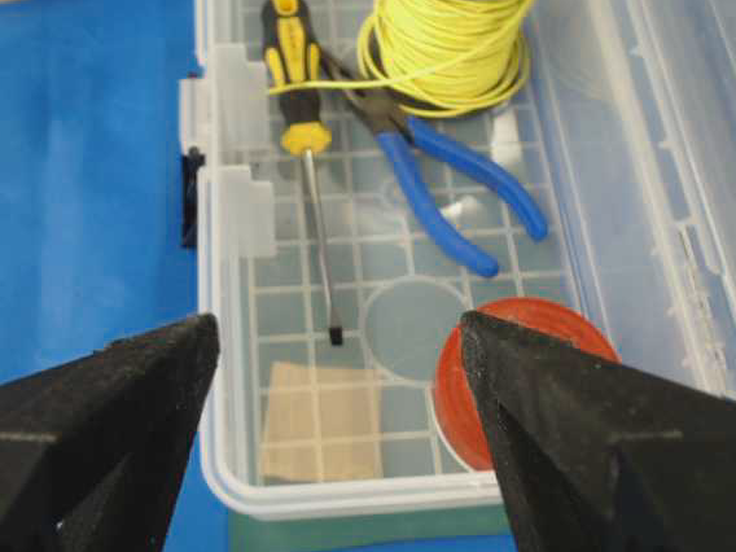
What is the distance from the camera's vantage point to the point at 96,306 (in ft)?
1.208

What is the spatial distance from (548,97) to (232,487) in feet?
0.830

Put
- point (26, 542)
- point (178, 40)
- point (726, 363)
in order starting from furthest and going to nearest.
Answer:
point (178, 40) > point (726, 363) > point (26, 542)

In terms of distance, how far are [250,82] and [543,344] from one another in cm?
26.2

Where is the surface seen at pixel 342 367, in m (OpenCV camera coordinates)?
(-0.011, 0.039, 0.361)

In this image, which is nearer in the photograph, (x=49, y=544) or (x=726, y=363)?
(x=49, y=544)

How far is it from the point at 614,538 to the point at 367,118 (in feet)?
1.103

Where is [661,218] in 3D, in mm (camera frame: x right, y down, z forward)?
(109, -21, 316)

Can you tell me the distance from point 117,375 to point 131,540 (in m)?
0.025

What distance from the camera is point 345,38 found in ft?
1.452

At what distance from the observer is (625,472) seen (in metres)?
0.087

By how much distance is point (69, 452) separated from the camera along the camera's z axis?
9.5 centimetres

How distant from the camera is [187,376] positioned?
13.5 centimetres

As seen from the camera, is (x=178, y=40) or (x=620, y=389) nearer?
(x=620, y=389)

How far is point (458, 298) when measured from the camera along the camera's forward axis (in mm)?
378

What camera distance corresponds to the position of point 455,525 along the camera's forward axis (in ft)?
1.090

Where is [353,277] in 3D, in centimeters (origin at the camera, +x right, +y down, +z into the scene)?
(-0.7, 0.1, 38.0)

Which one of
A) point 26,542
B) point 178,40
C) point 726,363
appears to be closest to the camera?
point 26,542

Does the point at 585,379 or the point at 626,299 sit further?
the point at 626,299

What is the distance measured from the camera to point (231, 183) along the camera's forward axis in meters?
0.321

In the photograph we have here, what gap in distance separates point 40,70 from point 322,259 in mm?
180

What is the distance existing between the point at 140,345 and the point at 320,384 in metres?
0.229

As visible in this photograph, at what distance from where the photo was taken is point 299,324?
1.209ft
